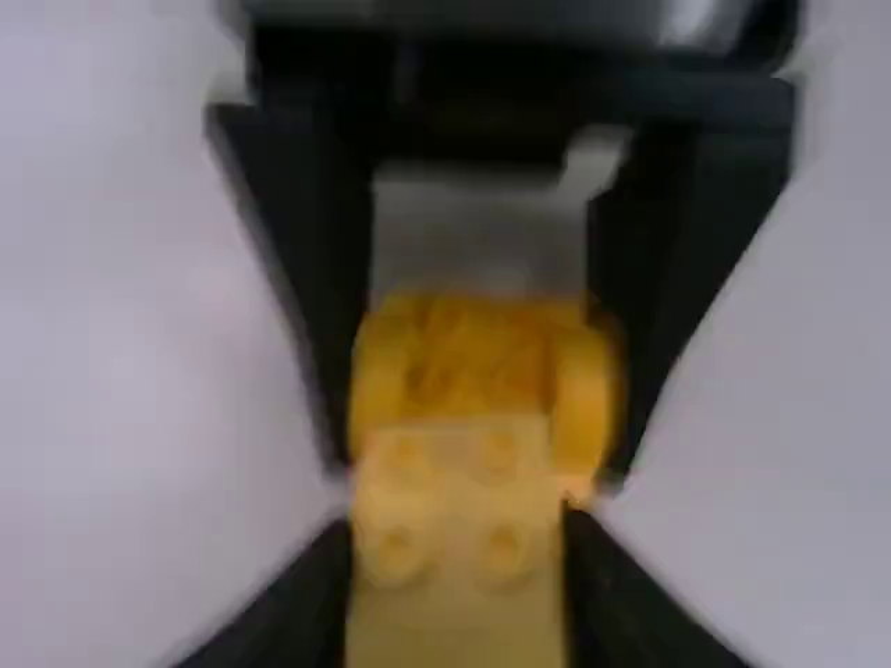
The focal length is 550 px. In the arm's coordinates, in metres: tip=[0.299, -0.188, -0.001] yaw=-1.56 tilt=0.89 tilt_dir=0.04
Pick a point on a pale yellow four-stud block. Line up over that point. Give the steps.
Pale yellow four-stud block: at (453, 536)
Spot straight below the gripper: (460, 536)
Gap right in the image ≈ 0.000 m
Gap up in the image ≈ -0.001 m
Image right, in the arm's axes = (cos(yaw), sin(yaw)) = (cos(-1.56), sin(-1.56)) = (0.011, -1.000)
Image up, in the arm's axes = (-sin(yaw), cos(yaw)) = (1.000, 0.011)
Move = gap right × image right + gap up × image up = 0.000 × (0.011, -1.000) + (-0.001) × (1.000, 0.011) = (-0.001, 0.000) m
Target = tip + move = (0.299, -0.188) + (-0.001, 0.000) = (0.298, -0.188) m
Length of the move = √((-0.001)² + 0.000²) = 0.001 m
Lined up already (within 0.02 m)? 0.001 < 0.02, so yes
